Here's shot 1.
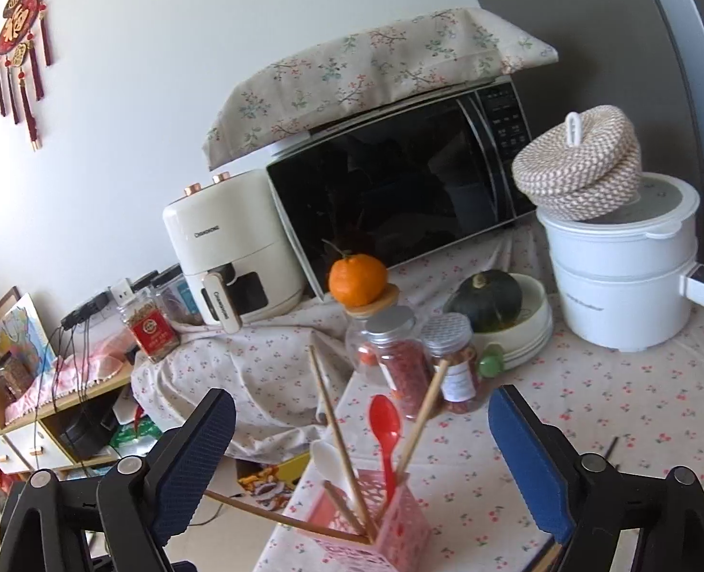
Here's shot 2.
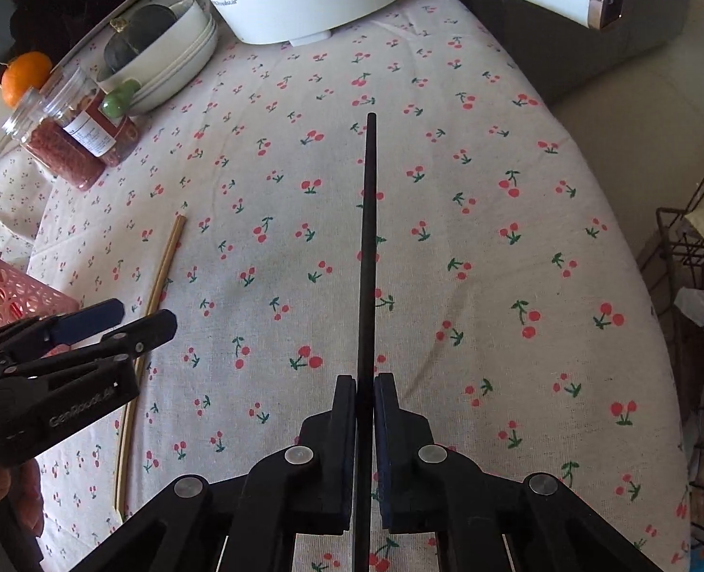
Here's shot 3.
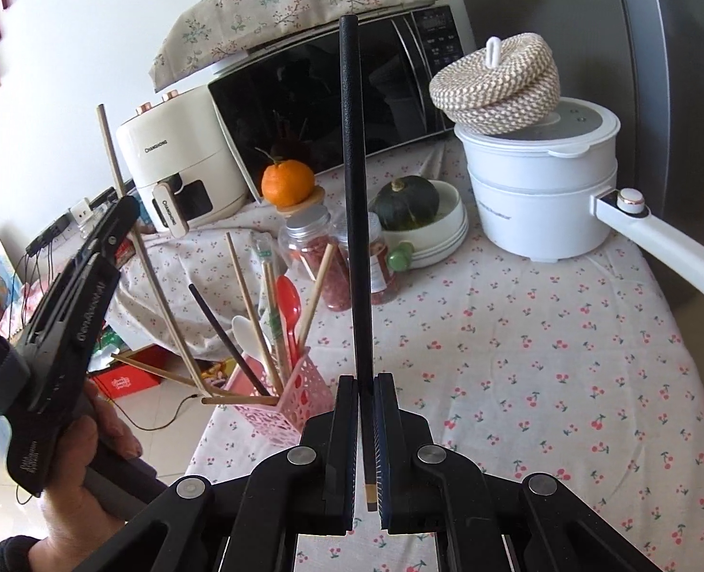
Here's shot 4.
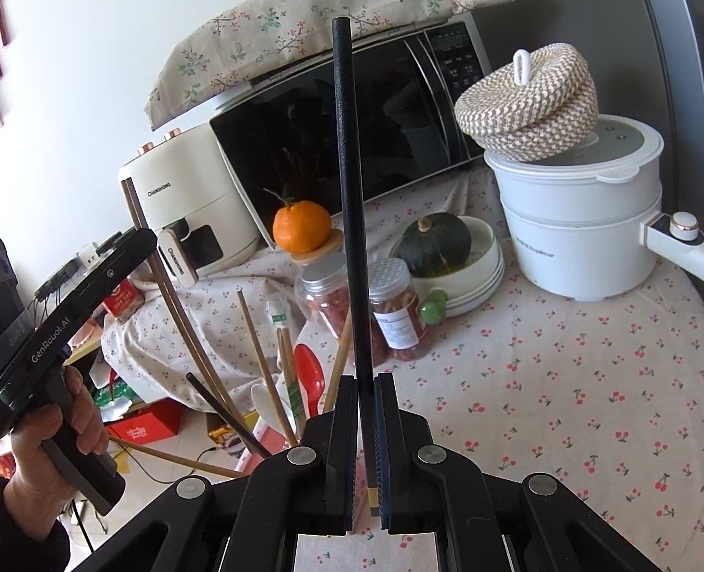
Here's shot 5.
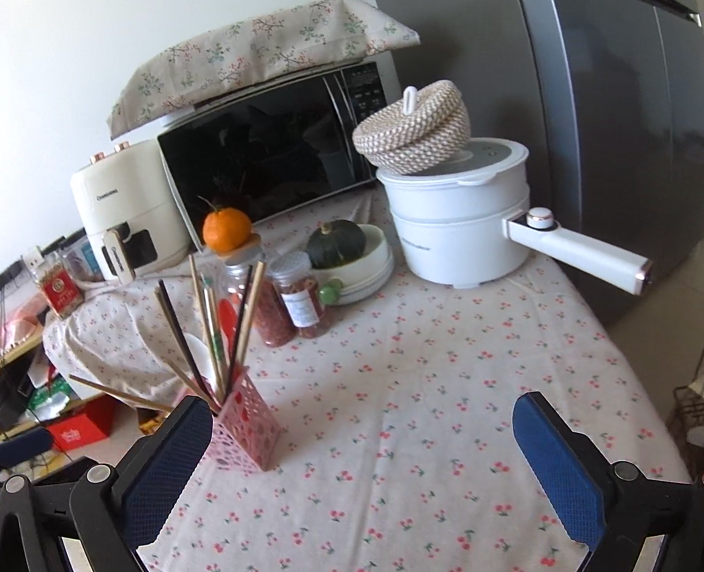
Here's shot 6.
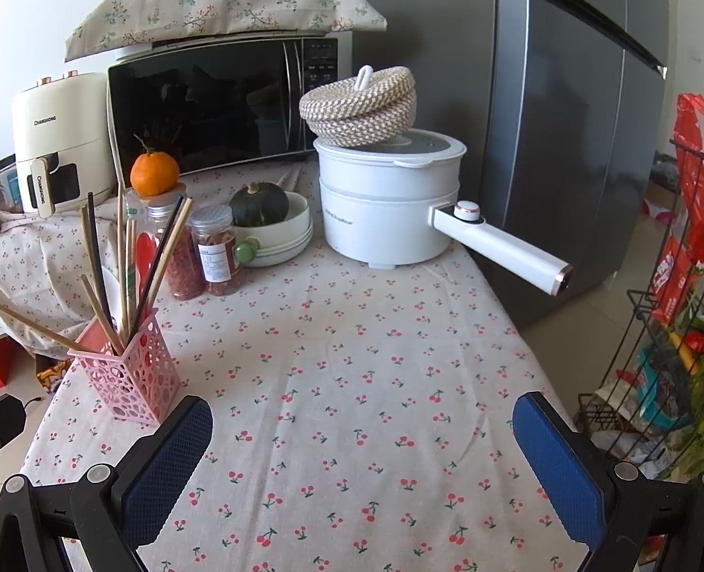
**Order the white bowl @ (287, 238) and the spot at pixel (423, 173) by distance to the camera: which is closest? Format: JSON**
{"estimate": "spot at pixel (423, 173)"}

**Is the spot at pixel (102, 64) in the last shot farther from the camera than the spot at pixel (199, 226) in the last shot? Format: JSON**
{"estimate": true}

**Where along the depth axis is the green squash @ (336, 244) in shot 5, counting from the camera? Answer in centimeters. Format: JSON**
{"estimate_cm": 56.0}

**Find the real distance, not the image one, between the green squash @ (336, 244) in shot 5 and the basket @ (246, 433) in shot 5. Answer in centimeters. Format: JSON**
{"estimate_cm": 32.5}

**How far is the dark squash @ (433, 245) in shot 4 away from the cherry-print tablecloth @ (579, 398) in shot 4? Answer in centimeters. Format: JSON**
{"estimate_cm": 25.8}

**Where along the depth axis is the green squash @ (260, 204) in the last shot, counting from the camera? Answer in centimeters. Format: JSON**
{"estimate_cm": 52.9}

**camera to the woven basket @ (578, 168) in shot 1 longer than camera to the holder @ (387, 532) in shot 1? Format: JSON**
{"estimate": true}

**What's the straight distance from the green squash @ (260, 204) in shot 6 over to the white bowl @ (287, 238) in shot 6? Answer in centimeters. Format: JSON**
{"estimate_cm": 6.9}

